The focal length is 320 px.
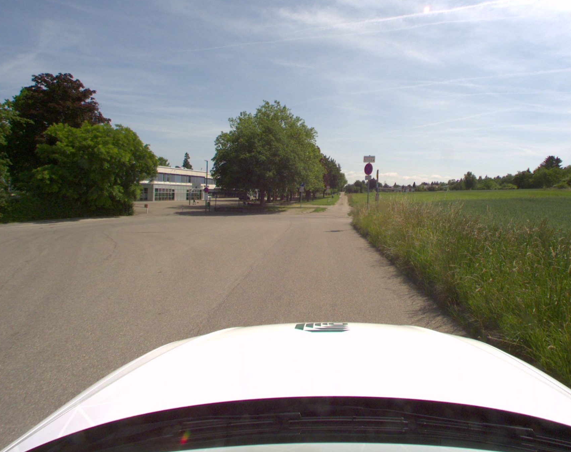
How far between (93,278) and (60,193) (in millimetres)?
27473

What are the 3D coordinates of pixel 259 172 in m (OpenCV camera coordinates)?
(-2.65, -5.85, 35.61)

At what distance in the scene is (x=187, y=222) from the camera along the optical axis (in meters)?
25.5

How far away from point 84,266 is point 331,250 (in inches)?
248

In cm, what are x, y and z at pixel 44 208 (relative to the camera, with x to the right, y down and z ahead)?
(-2026, -156, 2972)

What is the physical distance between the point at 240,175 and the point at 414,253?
3209 centimetres

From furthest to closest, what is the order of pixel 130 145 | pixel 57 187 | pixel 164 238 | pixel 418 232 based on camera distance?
pixel 130 145 > pixel 57 187 > pixel 164 238 > pixel 418 232

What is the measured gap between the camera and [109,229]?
68.1 ft

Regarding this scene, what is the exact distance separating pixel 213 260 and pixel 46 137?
3224 centimetres

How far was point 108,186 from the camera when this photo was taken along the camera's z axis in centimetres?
3368

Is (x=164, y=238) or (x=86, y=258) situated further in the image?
(x=164, y=238)

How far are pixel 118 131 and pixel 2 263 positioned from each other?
26.6 metres

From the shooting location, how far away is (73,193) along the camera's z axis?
30.7 metres

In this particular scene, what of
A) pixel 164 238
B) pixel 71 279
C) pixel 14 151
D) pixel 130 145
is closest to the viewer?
pixel 71 279

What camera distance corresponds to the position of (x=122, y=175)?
3444cm

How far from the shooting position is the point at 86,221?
30231 millimetres

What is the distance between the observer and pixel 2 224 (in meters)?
27.1

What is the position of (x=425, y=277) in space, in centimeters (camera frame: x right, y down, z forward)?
(239, 85, 535)

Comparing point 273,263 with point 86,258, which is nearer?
point 273,263

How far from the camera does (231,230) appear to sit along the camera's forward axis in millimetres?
16992

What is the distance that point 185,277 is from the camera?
6.86 metres

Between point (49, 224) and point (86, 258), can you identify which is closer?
point (86, 258)

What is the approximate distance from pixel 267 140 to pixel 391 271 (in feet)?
109
